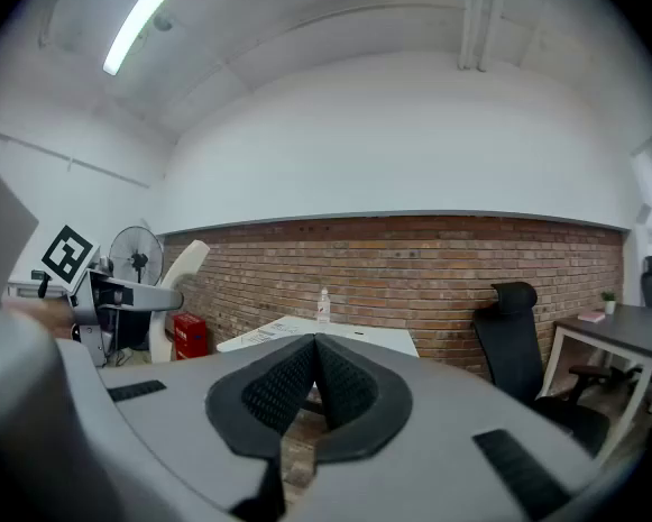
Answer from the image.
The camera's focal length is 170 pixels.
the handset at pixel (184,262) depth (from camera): 20 centimeters
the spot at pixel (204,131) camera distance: 160 centimeters
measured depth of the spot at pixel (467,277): 85 centimeters
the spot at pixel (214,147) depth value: 146 centimeters
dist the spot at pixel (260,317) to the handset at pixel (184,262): 121 centimeters
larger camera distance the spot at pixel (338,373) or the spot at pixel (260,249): the spot at pixel (260,249)
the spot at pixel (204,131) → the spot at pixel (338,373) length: 286 centimeters
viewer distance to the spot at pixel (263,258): 130 centimeters
